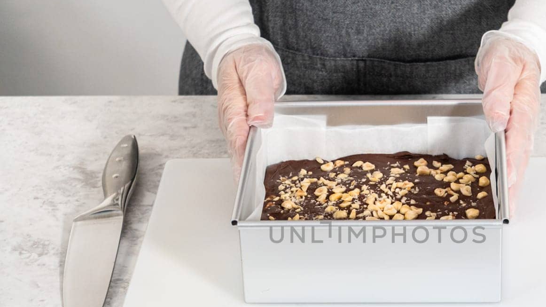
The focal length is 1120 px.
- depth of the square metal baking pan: 891 mm
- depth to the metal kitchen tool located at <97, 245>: 994 mm
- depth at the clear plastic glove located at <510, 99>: 1020 mm
